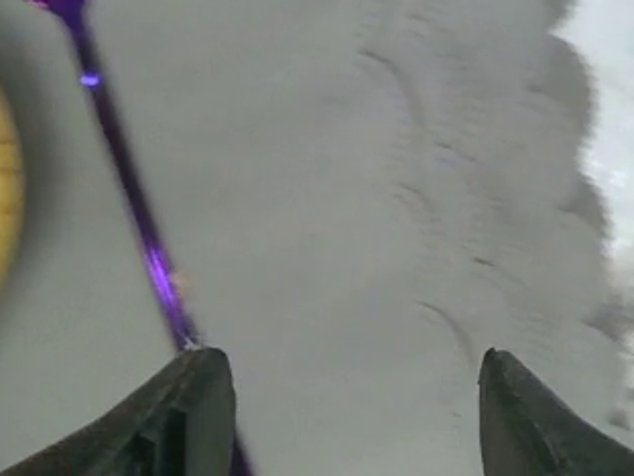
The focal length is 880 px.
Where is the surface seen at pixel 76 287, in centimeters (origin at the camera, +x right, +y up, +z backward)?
(-6.9, -1.5, -26.0)

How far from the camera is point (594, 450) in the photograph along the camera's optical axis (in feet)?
0.318

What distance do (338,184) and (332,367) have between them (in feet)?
0.186

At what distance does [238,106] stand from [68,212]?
0.057 metres

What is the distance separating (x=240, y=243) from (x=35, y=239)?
2.27 inches

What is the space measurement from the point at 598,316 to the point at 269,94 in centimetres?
11.5

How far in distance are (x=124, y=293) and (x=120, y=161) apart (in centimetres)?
3.9

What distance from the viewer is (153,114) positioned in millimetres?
243

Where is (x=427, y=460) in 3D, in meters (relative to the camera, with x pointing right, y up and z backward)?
(0.035, -0.070, -0.274)

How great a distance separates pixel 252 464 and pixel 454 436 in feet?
0.207

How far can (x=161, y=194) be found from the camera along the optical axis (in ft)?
0.822

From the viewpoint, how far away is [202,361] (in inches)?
5.49

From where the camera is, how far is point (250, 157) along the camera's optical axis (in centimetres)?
24.6

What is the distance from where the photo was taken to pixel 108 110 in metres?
0.244

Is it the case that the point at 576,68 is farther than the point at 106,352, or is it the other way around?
the point at 106,352

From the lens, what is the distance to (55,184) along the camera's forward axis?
0.250m

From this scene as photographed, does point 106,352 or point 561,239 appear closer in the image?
point 561,239

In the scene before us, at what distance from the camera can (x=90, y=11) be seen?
0.236m

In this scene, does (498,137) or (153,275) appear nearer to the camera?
(498,137)

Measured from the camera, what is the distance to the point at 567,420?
0.107 meters

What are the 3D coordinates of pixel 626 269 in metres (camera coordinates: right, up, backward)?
(0.094, -0.010, -0.261)
